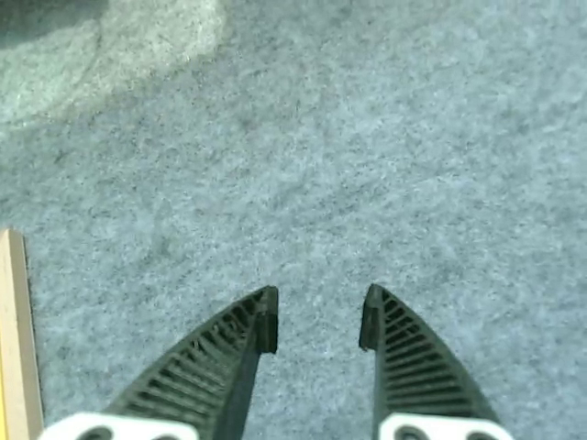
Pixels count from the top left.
Point <393, 395> and point <154, 219>: which is further from the camera?
Point <154, 219>

What distance separates point <70, 111> from the camera? (in metres) Roughly is fine.
Approx. 0.23 m

Is point <73, 414> nearer than 0.08 m to the camera or not?
No

